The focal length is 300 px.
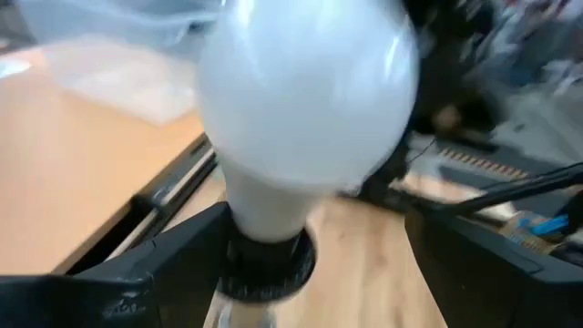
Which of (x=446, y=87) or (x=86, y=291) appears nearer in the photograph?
(x=86, y=291)

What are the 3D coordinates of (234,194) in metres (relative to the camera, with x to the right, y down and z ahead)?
(-0.019, 0.009, 0.094)

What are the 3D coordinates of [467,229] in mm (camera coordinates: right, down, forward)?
(49, 18, 83)

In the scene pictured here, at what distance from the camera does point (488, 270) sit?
0.069m

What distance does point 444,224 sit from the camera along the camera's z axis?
8.6 cm

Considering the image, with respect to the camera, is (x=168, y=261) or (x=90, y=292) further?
(x=168, y=261)

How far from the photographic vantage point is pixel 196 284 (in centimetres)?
7.8

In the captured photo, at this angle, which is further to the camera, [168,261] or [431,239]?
[431,239]

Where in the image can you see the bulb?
(305, 100)

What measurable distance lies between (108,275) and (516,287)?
0.272 ft

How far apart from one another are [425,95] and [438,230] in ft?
0.447

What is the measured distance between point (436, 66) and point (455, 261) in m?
0.147

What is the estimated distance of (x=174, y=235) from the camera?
0.075 m

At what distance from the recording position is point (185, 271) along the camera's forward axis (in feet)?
0.232

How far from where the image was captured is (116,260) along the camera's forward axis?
0.207 ft

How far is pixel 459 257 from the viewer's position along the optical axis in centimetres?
7.9

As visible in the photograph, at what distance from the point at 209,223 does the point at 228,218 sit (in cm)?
1.7

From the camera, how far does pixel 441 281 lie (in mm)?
87
